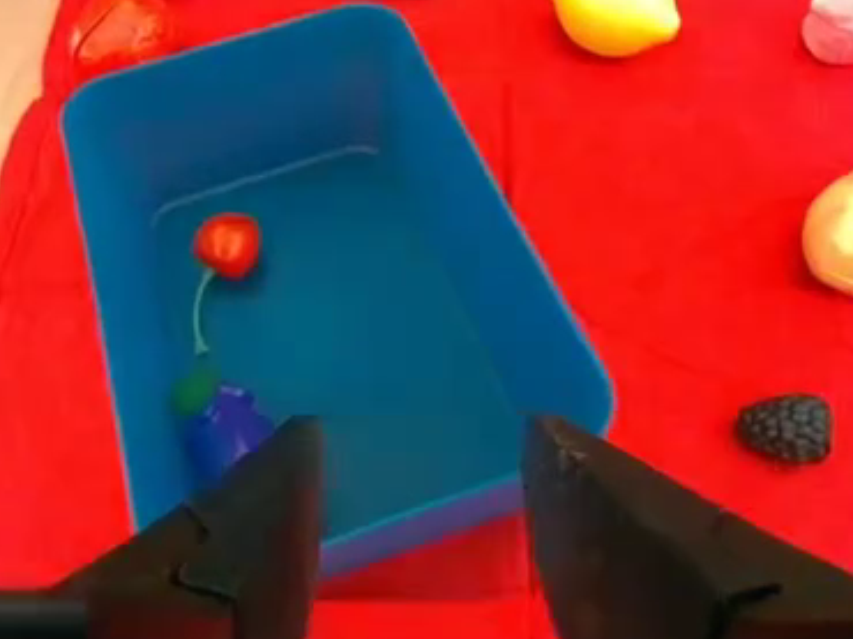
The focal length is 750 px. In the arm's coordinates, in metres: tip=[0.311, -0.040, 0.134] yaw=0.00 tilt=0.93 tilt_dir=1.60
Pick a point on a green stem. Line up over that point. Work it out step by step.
Green stem: at (201, 347)
Spot straight below the gripper: (396, 630)
Error right in the image ≈ -0.067 m
Error up in the image ≈ 0.099 m
Image right, in the arm's axes = (cos(yaw), sin(yaw)) = (cos(0.00), sin(0.00)) = (1.000, 0.000)
Image up, in the arm's axes = (-sin(yaw), cos(yaw)) = (0.000, 1.000)
Move = error right × image right + error up × image up = -0.067 × (1.000, 0.000) + 0.099 × (0.000, 1.000) = (-0.067, 0.099) m
Target = tip + move = (0.311, -0.040) + (-0.067, 0.099) = (0.244, 0.059) m
Length of the move = √((-0.067)² + 0.099²) = 0.120 m
Lined up before moving (within 0.02 m)? 0.120 ≥ 0.02, so no
